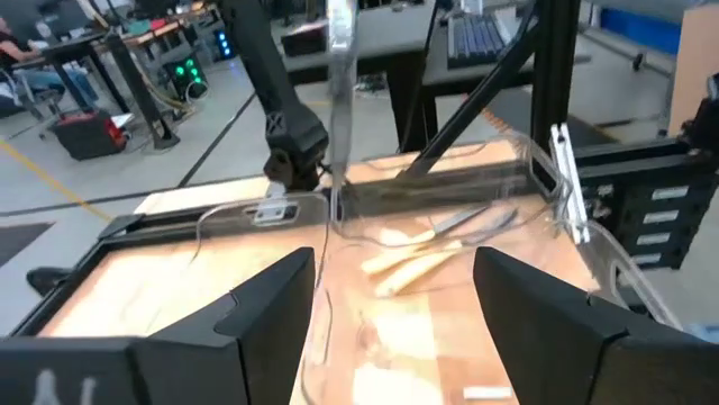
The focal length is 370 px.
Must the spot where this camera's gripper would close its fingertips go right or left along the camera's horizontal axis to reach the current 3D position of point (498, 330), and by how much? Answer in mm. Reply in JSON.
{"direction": "right", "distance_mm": 25}

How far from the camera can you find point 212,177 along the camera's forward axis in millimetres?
2696

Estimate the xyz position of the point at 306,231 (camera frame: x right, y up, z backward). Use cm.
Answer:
(-8.8, -3.9, -57.1)

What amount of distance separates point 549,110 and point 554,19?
113 mm

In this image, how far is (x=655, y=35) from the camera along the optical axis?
1.947 meters

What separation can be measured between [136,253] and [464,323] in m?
0.538

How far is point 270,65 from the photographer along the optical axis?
0.477 meters

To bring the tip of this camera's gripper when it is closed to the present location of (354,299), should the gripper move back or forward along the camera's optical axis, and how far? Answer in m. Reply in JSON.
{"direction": "forward", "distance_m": 0.333}

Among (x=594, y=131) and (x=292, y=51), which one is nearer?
(x=292, y=51)

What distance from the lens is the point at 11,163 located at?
384.2cm

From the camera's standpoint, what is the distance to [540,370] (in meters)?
0.076

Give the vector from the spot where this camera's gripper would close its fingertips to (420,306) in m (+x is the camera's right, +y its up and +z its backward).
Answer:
(0.056, -0.096, -0.307)

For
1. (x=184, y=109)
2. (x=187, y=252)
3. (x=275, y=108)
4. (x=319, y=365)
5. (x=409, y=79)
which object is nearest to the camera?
(x=319, y=365)

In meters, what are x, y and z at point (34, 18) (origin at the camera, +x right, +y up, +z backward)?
(-2.977, 1.699, -3.278)

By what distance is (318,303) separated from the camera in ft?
1.472

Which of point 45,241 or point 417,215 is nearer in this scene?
point 417,215

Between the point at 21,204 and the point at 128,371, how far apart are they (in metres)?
3.981

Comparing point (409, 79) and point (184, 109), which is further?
point (184, 109)

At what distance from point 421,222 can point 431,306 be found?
0.499 ft

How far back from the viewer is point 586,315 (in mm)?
65

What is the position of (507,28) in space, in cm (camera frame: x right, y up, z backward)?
(36.5, 44.7, -91.1)

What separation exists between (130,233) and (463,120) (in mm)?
579

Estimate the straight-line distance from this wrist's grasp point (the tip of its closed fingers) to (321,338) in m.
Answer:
0.328

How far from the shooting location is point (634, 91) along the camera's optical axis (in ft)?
8.060

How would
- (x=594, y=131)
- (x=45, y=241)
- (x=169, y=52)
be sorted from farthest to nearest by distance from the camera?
(x=169, y=52), (x=45, y=241), (x=594, y=131)

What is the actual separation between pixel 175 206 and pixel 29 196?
3.382 metres

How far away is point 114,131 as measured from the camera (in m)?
3.427
